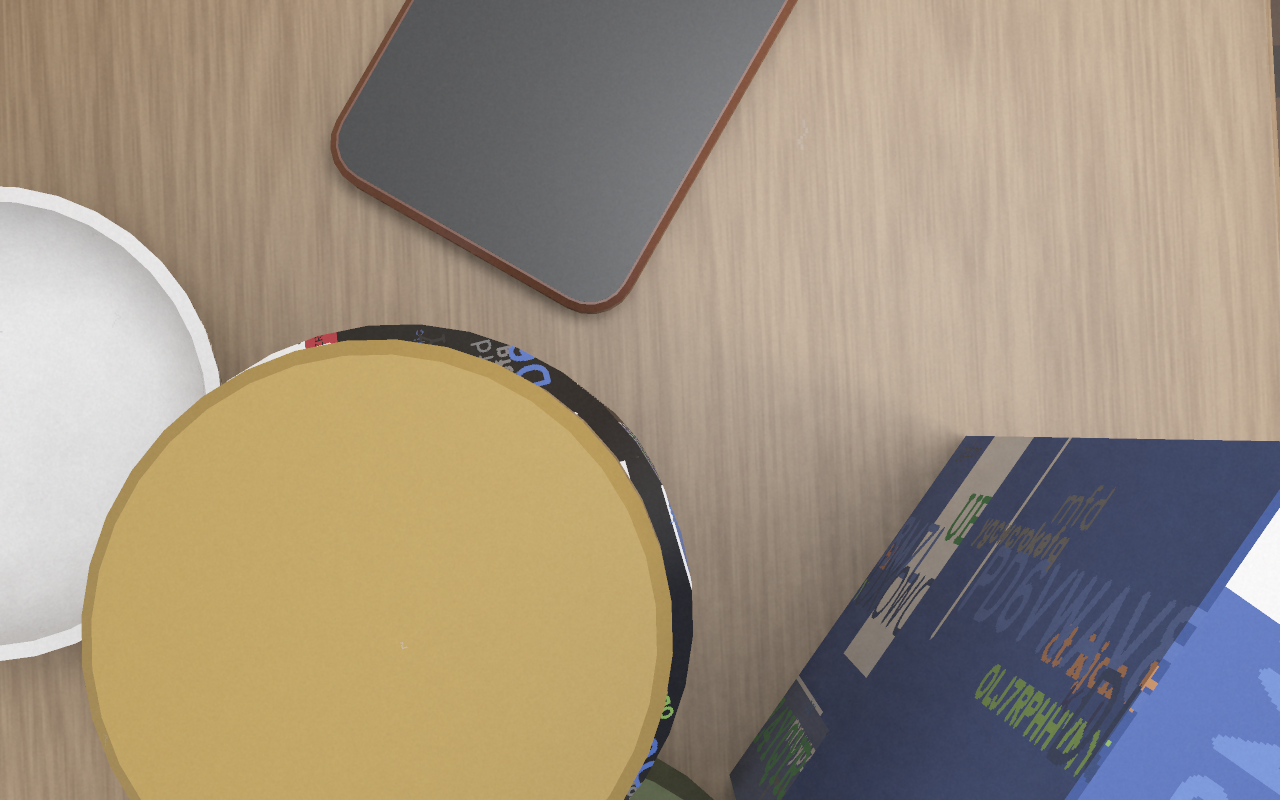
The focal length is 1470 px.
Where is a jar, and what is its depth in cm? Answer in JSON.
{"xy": [389, 585], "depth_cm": 18.2}
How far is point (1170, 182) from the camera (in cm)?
31.9
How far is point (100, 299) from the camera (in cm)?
31.2
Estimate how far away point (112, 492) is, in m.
0.314
